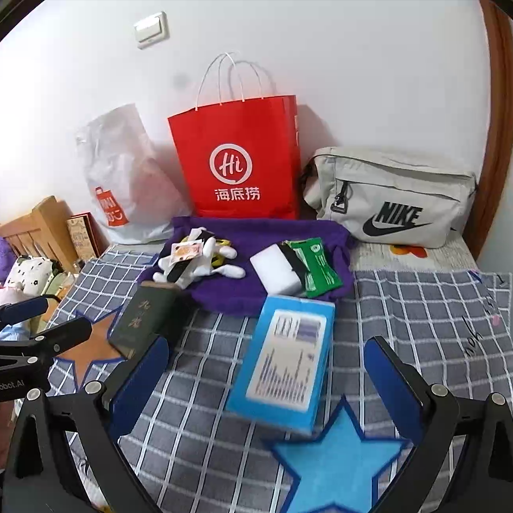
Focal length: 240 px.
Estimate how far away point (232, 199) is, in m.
0.478
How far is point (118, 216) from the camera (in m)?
0.452
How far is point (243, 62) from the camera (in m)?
0.369
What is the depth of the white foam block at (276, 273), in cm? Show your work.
Physical span ≈ 4.9 cm
Edges: (261, 282), (290, 266)
Apparent span = √((290 − 261)² + (282 − 266)²) = 33 px
Distance = focal length × physical span / apparent span = 240 × 4.9 / 33 = 35.6 cm
